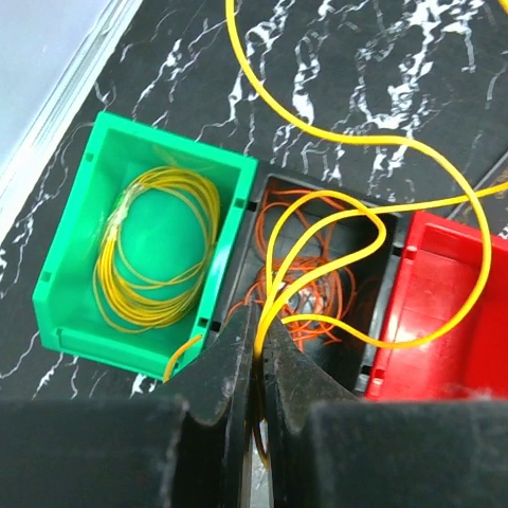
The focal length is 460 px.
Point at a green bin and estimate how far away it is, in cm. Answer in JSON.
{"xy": [110, 344], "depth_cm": 34.7}
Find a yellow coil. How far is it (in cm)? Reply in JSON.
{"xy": [115, 295], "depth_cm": 38.0}
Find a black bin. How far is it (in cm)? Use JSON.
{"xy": [343, 365], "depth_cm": 36.5}
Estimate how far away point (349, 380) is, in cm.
33.9
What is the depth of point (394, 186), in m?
0.42
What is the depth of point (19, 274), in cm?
38.9
